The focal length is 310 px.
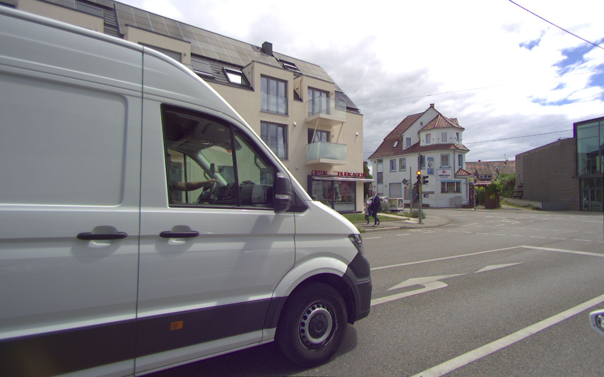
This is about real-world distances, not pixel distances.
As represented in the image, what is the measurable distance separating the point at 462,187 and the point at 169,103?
43.5 meters

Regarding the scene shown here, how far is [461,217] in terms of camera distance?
22336 mm

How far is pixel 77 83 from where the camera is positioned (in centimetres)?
193

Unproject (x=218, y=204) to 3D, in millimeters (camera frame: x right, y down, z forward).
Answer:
(-656, 104, 2364)

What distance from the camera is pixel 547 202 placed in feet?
123

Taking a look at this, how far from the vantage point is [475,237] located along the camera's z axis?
11.6m

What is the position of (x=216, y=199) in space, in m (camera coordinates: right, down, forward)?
(-0.67, 0.06, 2.35)

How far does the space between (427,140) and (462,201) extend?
29.1 ft

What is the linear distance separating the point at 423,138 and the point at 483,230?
30502 mm

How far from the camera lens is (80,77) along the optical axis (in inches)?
76.2

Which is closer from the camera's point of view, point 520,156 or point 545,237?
point 545,237

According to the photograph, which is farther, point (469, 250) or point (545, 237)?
point (545, 237)

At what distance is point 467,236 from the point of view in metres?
12.1

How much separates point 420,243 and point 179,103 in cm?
927

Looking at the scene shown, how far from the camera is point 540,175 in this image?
135 ft

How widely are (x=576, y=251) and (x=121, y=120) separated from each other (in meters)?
11.0

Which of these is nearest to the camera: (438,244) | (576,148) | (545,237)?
(438,244)

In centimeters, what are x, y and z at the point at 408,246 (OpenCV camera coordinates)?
(321, 165, 955)

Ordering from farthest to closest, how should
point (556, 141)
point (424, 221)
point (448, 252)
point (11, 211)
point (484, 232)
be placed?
point (556, 141)
point (424, 221)
point (484, 232)
point (448, 252)
point (11, 211)

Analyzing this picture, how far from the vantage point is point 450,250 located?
878 cm

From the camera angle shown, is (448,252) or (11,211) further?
(448,252)

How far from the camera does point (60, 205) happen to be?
1810mm

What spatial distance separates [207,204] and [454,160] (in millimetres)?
43401
